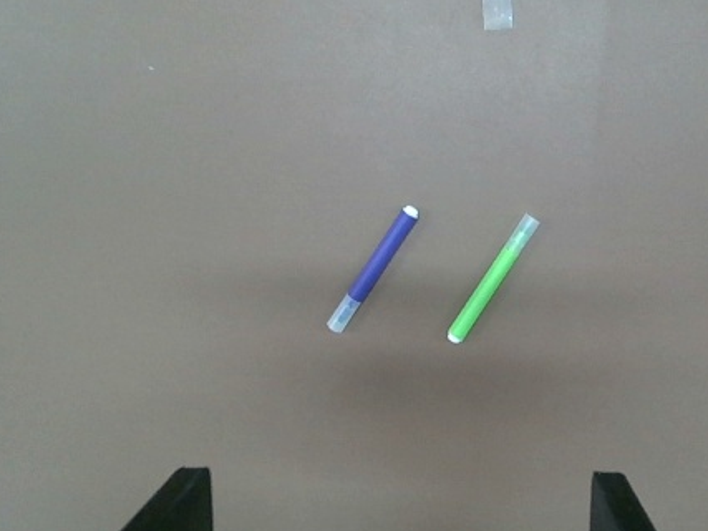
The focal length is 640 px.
With 89 centimeters more along my pointing direction, would I still be short of the light green pen @ x=508, y=256? -> No.
What is the distance that the fingertips are from the purple pen @ x=403, y=223? Tell me briefly. -> About 41.0 centimeters from the purple pen @ x=403, y=223.
Horizontal alignment with the light green pen @ x=508, y=256 requires moving which way, left or right? Tell me briefly. -> right
how about the light green pen @ x=508, y=256, up or down from the gripper axis in the gripper cam? Tell me briefly. -> Direction: up.
